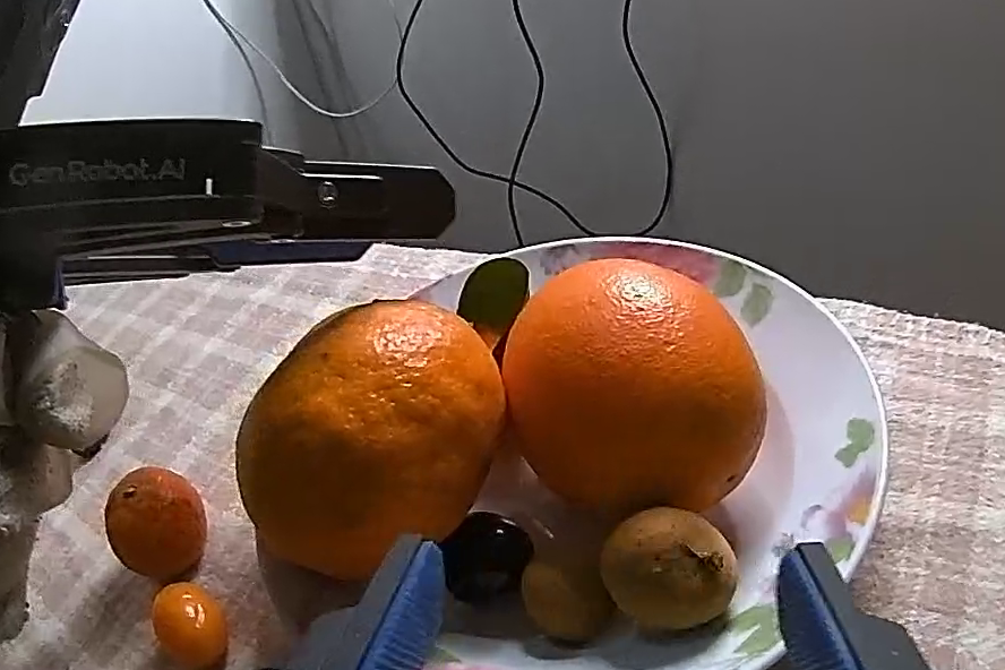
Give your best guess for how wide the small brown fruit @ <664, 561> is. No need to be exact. about 0.03 m
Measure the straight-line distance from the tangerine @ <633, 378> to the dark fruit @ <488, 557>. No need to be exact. about 0.06 m
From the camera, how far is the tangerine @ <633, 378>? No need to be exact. about 0.15 m
